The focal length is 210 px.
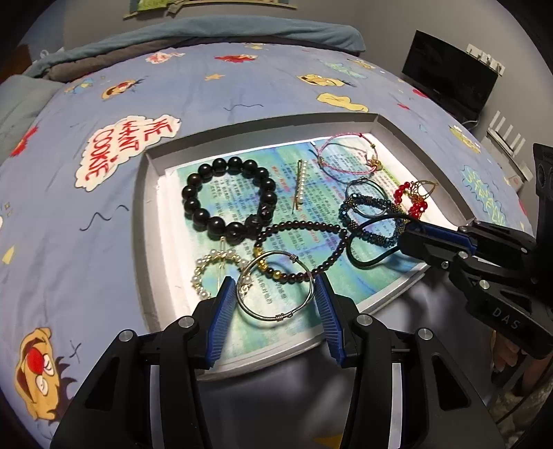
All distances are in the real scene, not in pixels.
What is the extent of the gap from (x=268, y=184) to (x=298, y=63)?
1.821 ft

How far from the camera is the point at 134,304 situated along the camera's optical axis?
0.117m

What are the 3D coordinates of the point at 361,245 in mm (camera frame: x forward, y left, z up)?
(164, -69, -14)

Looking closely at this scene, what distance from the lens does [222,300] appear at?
96 mm

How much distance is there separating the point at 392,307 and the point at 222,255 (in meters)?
0.131

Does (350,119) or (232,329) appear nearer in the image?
(232,329)

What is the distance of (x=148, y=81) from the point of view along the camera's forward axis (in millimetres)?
340

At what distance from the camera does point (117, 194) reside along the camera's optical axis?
0.533 ft

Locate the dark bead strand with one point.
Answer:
[304,249]

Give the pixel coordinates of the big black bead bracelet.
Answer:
[229, 200]

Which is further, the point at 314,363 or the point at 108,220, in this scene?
the point at 108,220

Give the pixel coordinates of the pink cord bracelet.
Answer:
[345, 155]

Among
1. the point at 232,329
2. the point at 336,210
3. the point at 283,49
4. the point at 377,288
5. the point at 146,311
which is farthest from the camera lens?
the point at 283,49

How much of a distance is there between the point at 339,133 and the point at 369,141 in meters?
0.044

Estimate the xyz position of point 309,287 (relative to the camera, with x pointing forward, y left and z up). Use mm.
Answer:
(129, -21, -37)

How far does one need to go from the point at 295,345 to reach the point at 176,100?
0.370 metres

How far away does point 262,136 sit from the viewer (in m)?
0.208

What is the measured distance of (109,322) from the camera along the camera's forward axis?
0.106 metres

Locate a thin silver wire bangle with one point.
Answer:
(275,285)

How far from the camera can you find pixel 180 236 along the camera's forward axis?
5.98 inches

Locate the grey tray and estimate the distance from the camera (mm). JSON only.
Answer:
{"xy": [419, 152], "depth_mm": 206}

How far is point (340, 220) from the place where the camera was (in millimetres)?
176
